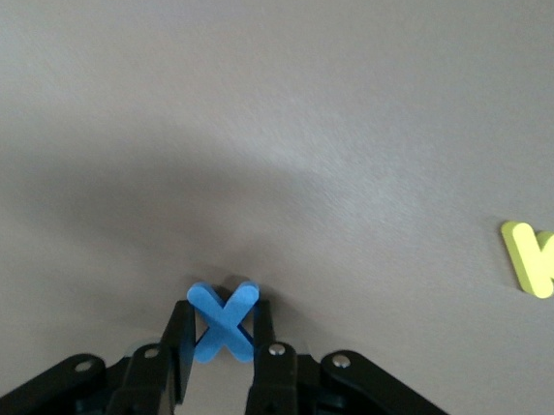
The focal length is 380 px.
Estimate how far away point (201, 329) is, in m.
0.16
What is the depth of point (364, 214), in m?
0.16
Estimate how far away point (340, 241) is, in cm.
16.4
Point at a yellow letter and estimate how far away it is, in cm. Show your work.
Location: (533, 252)
Edge pixels: (528, 224), (528, 292)
Span in pixels = 292 - 224 = 68 px
Physical span ~ 2.9 cm
Depth = focal length * physical span / span in pixels = 380 * 2.9 / 68 = 16.2 cm
